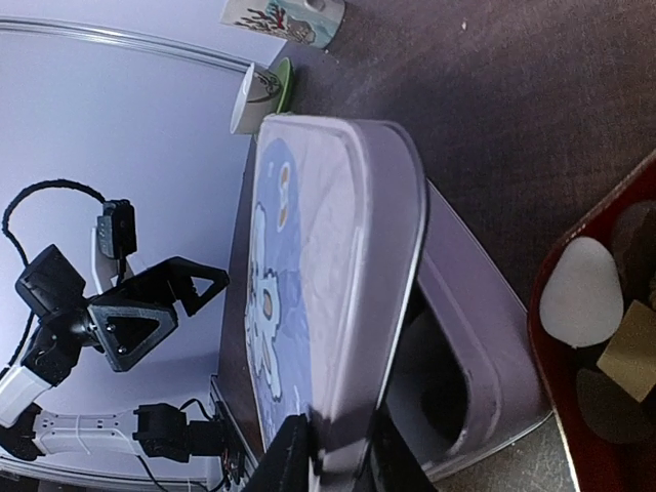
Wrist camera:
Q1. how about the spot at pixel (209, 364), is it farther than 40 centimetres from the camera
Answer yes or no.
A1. yes

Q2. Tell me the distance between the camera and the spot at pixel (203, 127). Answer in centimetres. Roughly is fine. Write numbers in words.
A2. seventy-two centimetres

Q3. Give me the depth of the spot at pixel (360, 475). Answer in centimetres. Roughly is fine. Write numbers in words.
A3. eight centimetres

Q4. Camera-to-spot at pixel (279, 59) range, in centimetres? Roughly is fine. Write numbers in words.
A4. sixty-five centimetres

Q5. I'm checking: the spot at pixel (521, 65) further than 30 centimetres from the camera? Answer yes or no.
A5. no

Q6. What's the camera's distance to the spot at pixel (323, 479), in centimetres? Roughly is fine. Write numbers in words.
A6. eight centimetres

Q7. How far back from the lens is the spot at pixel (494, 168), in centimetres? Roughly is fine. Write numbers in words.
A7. fifteen centimetres

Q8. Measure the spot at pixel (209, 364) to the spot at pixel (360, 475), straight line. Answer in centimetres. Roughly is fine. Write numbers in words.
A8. seventy centimetres

